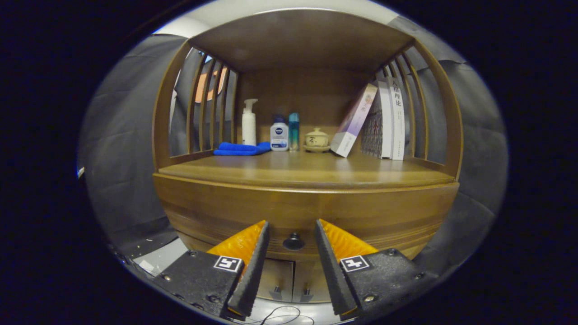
> Say which is more distant from the camera: pixel column 353, row 98 or pixel column 174, row 192.
pixel column 353, row 98
> Say which is more distant from the camera: pixel column 255, row 94 or pixel column 370, row 156.
pixel column 255, row 94
> Give me the range from the camera to pixel column 272, row 108. Measure in centimetres. Leave out the unit.
53.4
> How far does pixel column 371, row 71 lie from the point of view of this shot? Measure in centimetres. Leave out the unit.
39.8
> depth of pixel column 347, row 98
Measure in centimetres. Leave out the unit.
48.7
> Estimate how far pixel column 371, row 71 lies from pixel column 272, row 108 in the physical scene. Measure in centimetres. Leave out the unit.
45.4
